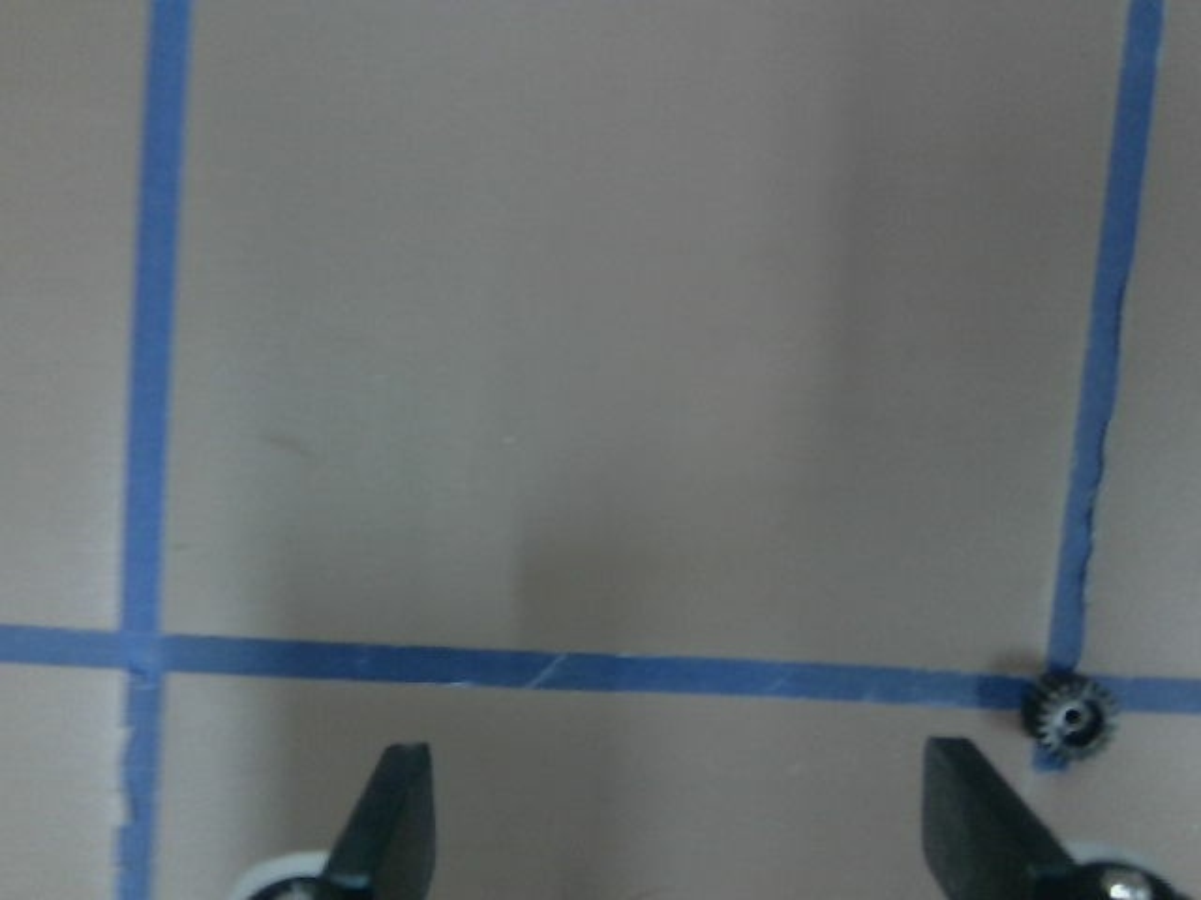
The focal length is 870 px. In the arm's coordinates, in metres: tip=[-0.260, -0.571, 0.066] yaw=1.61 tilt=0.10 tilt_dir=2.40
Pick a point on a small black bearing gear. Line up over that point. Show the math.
Small black bearing gear: pixel (1070, 713)
Spot straight below the gripper: (637, 660)
Error right in the image ≈ 0.117 m
Error up in the image ≈ -0.019 m
Image right, in the arm's axes = (cos(yaw), sin(yaw)) = (cos(1.61), sin(1.61)) = (-0.039, 0.999)
Image up, in the arm's axes = (-sin(yaw), cos(yaw)) = (-0.999, -0.039)
Move = error right × image right + error up × image up = 0.117 × (-0.039, 0.999) + (-0.019) × (-0.999, -0.039) = (0.014, 0.118) m
New position = tip + move = (-0.260, -0.571) + (0.014, 0.118) = (-0.246, -0.453) m
Length of the move = √(0.014² + 0.118²) = 0.119 m
Lined up already (within 0.02 m)? 0.119 ≥ 0.02, so no
